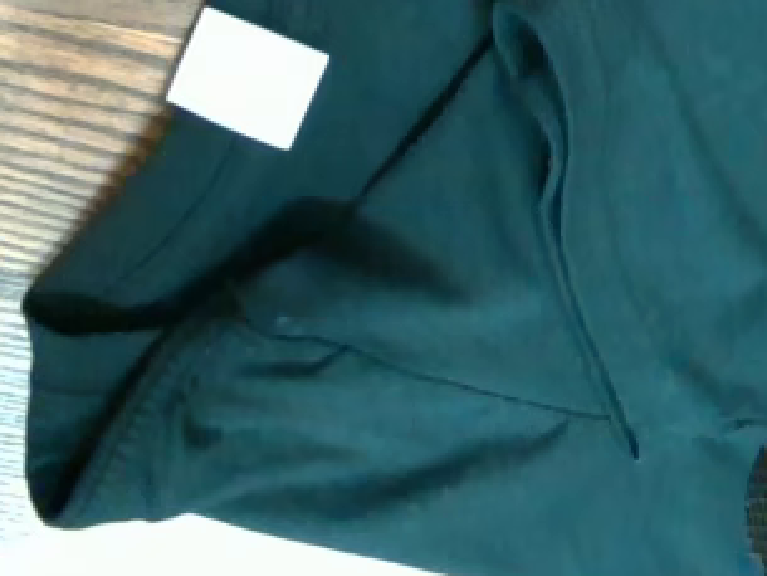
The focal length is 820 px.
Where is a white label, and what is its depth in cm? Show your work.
Pixel: (247, 76)
Edges: (185, 54), (309, 103)
Size in the image = √((309 - 185)² + (103 - 54)²) = 133 px
True size ≈ 3.5 cm
Distance from the camera = focal length × true size / size in the image = 820 × 3.5 / 133 = 21.6 cm
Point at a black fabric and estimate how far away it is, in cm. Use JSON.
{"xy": [715, 187], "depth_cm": 23.9}
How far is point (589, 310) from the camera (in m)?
0.243
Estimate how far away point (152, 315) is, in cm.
23.2
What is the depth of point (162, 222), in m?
0.226
